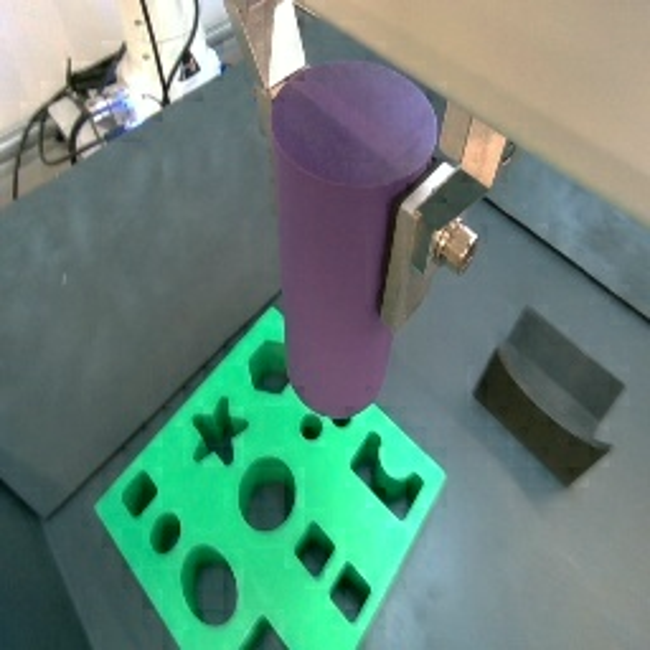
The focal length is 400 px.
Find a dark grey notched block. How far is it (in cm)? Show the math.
Pixel: (552, 394)
Endpoints: (517, 439), (585, 357)
Span in pixels = √((585 − 517)² + (439 − 357)²) = 107 px
Actual span ≈ 11.3 cm
Depth = focal length × actual span / span in pixels = 400 × 11.3 / 107 = 42.2 cm
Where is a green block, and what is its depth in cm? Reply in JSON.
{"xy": [267, 496], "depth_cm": 39.6}
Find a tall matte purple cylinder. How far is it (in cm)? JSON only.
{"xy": [338, 232], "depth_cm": 11.2}
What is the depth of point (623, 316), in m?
0.510
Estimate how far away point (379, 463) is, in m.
0.373
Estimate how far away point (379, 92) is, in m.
0.124
